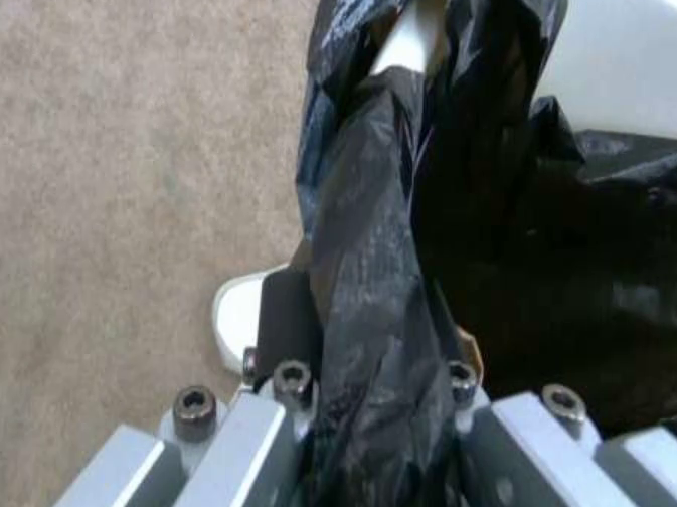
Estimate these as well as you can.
Who is nearer to the camera, the spot at (62,134) or the spot at (464,185)? the spot at (464,185)
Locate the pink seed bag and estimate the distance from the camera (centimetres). not visible
Point to the bag. (377,328)
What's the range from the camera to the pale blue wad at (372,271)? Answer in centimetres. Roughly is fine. not visible
i need the depth for the spot at (136,451)
Answer in centimetres. Roughly is fine. 8 centimetres
